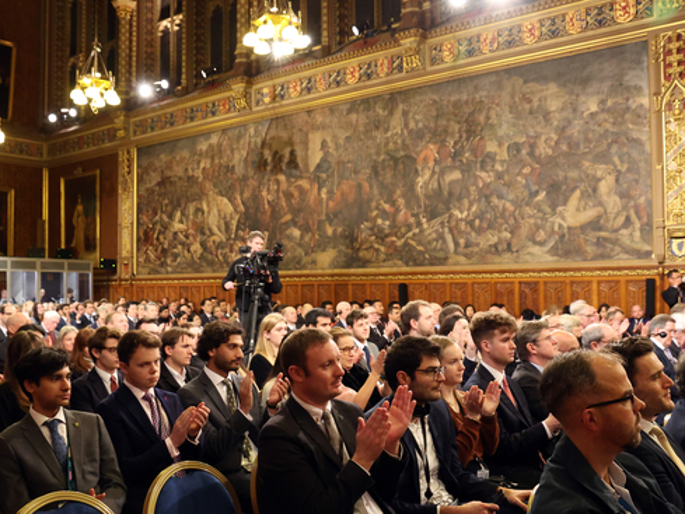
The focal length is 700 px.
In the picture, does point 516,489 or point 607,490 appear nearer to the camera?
point 607,490

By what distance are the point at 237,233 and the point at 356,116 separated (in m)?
4.54

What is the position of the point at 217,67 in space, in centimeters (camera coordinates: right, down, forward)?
(-349, -529, 1966)

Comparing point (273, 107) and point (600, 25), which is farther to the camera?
point (273, 107)

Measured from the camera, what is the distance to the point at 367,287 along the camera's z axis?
614 inches

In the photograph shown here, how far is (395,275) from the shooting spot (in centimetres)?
1513

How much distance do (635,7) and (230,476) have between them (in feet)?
37.8

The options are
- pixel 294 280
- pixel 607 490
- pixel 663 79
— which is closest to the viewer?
pixel 607 490

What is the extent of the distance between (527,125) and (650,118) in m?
2.20

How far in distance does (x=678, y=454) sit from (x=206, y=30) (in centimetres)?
1912

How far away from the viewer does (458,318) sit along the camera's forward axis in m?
6.40

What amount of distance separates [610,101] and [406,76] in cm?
432

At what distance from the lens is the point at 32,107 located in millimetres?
23758

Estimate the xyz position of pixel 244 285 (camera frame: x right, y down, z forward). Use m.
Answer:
(-1.34, 0.38, 9.59)

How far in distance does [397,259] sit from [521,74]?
4546 millimetres

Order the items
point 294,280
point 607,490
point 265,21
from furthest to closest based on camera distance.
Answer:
point 294,280 → point 265,21 → point 607,490

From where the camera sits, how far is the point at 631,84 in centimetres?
1226

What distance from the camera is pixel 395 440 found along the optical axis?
9.00 ft

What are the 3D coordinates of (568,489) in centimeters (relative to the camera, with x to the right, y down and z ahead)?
(69, 71, 213)

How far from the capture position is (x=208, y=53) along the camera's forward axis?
65.5ft

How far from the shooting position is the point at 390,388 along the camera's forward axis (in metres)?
3.90

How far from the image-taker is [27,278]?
20.5 meters

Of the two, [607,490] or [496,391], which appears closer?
[607,490]
